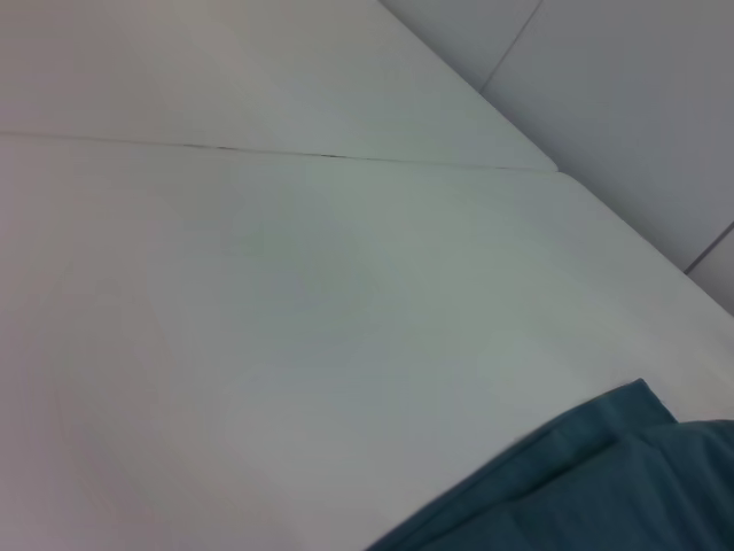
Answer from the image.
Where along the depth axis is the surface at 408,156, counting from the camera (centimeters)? The surface at 408,156 lies at roughly 68.7 cm from the camera.
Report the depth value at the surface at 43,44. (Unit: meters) From the viewpoint of this photo, the surface at 43,44 is 0.481 m away.
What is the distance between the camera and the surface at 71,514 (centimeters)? The depth of the surface at 71,514 is 24.6 cm.
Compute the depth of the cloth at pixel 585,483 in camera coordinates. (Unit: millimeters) From where the picture was taken, the cloth at pixel 585,483 is about 383 mm away.
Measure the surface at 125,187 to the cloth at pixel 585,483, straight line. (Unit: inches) The cloth at pixel 585,483 lies at a distance from the surface at 125,187 of about 12.1 in.
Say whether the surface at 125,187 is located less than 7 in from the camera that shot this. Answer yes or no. No
